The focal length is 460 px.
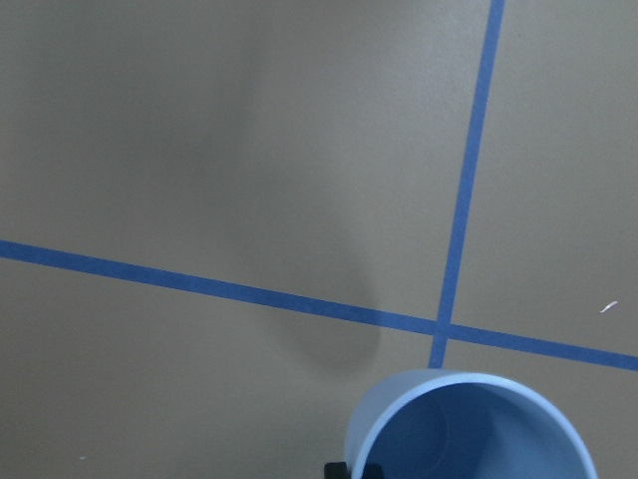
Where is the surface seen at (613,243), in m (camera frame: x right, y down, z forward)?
(0.207, 0.001, 0.326)

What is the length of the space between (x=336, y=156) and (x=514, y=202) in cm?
12.7

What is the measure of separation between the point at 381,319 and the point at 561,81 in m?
0.209

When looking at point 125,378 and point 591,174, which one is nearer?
point 125,378

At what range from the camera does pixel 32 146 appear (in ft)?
0.906

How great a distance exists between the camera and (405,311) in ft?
1.000

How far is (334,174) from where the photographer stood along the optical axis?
0.300 m

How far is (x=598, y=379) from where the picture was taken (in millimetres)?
322

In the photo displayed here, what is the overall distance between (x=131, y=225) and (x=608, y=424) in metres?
0.348

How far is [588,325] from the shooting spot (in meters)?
0.322

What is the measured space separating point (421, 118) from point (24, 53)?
0.815ft

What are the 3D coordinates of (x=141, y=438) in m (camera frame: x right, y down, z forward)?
(-0.108, 0.119, 0.281)

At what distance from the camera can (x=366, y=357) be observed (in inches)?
11.84

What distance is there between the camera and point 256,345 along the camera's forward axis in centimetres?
29.2

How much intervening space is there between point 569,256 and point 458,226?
0.275 ft

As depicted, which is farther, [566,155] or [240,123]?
[566,155]

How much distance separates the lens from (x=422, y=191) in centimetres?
30.8

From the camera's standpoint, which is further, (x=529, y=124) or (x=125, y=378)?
(x=529, y=124)

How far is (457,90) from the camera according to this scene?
31.2 cm

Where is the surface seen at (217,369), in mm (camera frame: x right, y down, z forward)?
(-63, 79, 288)

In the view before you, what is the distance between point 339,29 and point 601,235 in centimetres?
22.9
